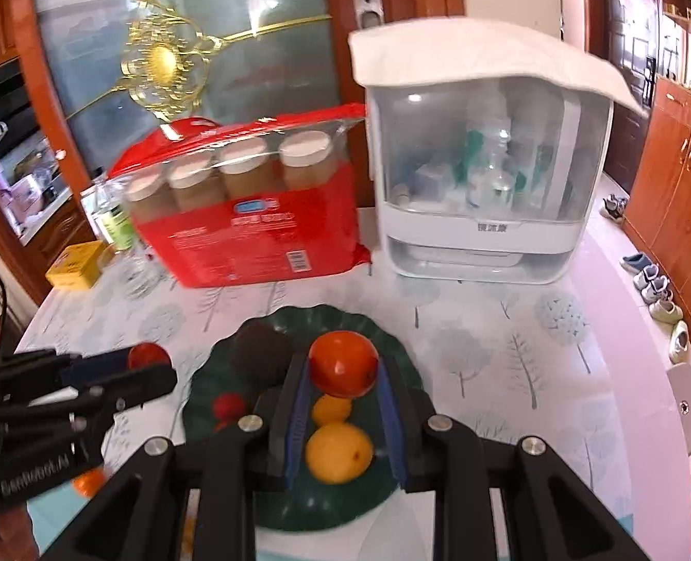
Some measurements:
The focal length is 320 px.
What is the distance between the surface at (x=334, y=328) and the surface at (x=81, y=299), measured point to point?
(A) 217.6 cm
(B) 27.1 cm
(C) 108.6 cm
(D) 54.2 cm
(D) 54.2 cm
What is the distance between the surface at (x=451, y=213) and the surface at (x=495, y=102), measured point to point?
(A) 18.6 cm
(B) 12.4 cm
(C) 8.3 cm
(B) 12.4 cm
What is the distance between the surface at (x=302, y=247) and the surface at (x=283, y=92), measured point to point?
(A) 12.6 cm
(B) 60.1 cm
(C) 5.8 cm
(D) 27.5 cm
(D) 27.5 cm
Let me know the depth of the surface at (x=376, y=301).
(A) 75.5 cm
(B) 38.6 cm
(B) 38.6 cm
